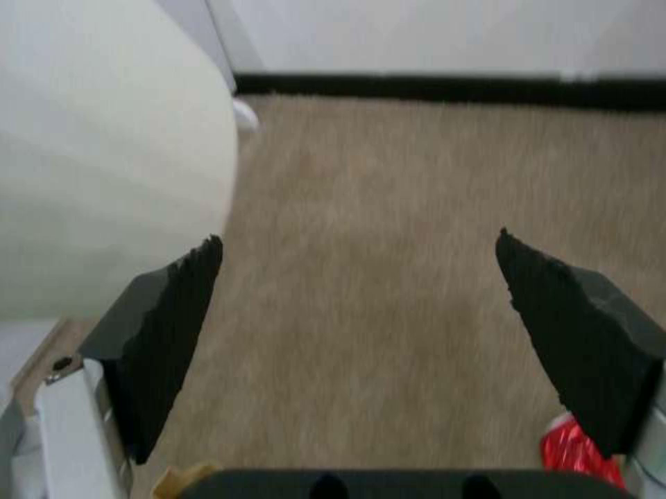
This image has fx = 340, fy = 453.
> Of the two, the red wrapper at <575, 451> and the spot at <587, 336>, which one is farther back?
The red wrapper at <575, 451>.
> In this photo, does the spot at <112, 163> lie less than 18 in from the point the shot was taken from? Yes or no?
Yes.
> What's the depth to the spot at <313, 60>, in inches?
33.2 in.
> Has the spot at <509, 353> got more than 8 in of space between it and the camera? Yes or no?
Yes.
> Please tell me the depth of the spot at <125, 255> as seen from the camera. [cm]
21.3 cm.
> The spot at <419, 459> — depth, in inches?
16.5 in.
